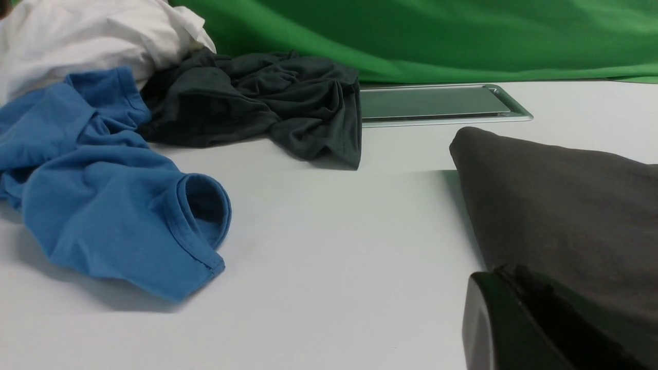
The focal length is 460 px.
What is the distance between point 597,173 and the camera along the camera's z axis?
38.6 centimetres

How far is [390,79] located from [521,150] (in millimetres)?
288

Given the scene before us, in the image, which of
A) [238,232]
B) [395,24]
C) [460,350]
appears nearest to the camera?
[460,350]

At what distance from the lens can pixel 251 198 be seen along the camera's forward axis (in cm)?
42.4

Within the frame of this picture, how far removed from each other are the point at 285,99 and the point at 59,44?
0.749 ft

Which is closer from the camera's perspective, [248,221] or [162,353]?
[162,353]

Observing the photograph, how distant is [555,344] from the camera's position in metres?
0.090

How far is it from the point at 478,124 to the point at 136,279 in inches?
16.50

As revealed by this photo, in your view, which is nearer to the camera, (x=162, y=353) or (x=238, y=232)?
(x=162, y=353)

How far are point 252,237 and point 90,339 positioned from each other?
5.22 inches

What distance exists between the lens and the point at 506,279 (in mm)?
109

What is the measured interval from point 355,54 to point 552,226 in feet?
1.274

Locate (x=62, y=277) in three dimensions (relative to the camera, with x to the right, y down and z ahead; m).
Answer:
(-0.196, 0.063, 0.340)

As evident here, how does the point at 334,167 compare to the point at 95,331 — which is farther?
the point at 334,167

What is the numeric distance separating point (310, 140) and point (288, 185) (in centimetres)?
7.7

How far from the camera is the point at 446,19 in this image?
0.617 m

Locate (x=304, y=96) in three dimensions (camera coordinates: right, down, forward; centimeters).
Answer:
(-3.1, -11.0, 54.0)

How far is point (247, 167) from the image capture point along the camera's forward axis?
1.555 feet

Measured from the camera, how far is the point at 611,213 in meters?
0.350

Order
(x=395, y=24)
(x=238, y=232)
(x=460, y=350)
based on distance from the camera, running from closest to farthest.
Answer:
(x=460, y=350) < (x=238, y=232) < (x=395, y=24)

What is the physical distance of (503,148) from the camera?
41.1 centimetres

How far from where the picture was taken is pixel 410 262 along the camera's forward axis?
34.9 centimetres

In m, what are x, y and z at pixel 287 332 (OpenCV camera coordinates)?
(-0.028, 0.090, 0.295)
